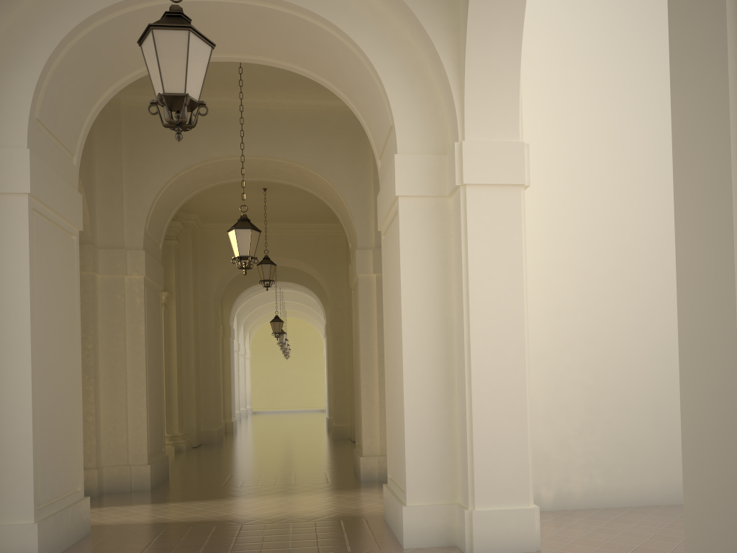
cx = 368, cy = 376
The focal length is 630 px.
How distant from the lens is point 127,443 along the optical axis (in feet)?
34.0

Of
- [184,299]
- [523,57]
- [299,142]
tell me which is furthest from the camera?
[184,299]

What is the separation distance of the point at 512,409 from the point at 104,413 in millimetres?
7112

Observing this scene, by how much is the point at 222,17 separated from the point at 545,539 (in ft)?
21.3

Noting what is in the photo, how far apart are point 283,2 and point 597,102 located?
4.22 metres

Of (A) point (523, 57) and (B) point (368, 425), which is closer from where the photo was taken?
(A) point (523, 57)

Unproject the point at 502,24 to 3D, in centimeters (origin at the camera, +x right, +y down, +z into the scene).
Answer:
(127, -334, 597)

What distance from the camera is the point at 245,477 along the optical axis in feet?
38.5

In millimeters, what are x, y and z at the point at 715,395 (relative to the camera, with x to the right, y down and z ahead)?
(1342, 72, 2441)

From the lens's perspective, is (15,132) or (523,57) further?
(523,57)

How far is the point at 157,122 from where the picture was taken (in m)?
10.6

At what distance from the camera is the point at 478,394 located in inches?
240

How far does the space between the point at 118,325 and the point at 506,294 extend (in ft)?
22.7

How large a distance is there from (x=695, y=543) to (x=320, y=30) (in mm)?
6220

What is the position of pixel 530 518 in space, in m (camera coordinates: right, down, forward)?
(1.56, 1.36, 6.10)

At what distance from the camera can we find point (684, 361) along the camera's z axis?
2631mm

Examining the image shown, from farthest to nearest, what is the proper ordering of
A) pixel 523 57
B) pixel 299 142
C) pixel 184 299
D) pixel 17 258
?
pixel 184 299 → pixel 299 142 → pixel 523 57 → pixel 17 258

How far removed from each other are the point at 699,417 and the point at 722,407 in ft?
0.51

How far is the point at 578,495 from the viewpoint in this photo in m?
8.06

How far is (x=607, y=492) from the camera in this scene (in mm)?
8103

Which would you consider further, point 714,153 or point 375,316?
point 375,316

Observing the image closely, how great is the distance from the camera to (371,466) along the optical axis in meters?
10.8

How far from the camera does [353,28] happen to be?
21.1 feet
